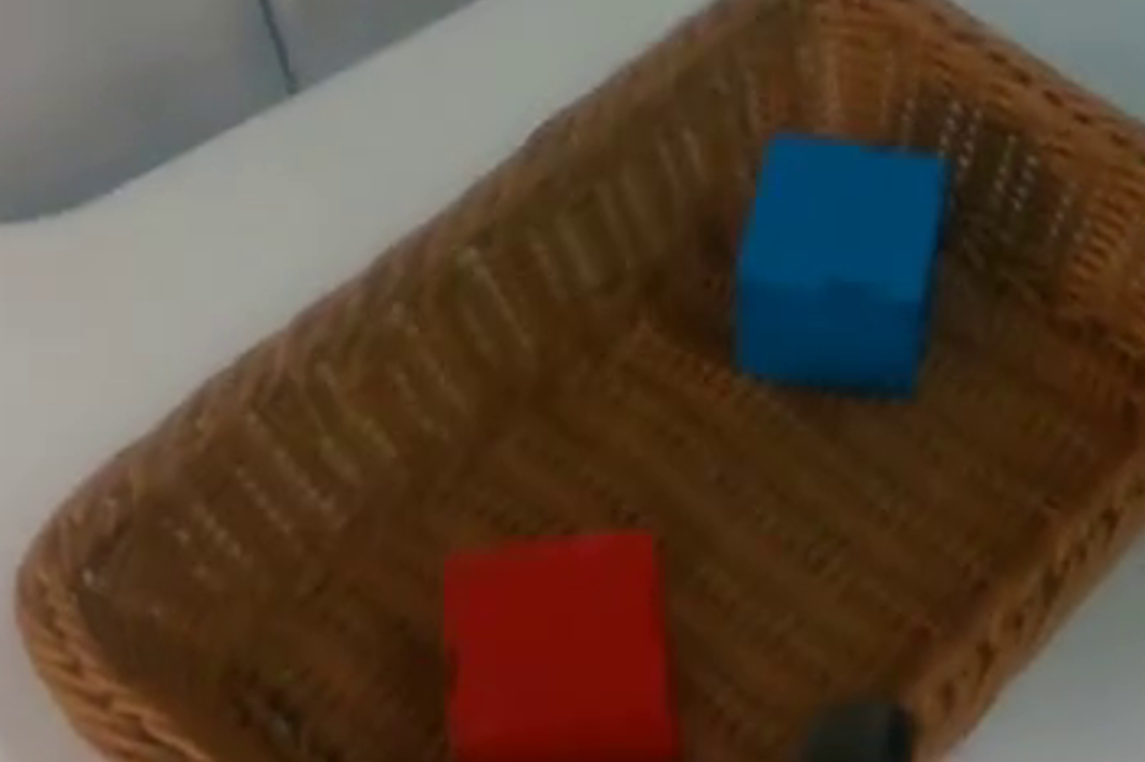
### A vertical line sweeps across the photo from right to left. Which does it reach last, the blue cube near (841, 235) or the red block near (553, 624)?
the red block

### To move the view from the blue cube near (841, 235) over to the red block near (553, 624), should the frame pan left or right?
left

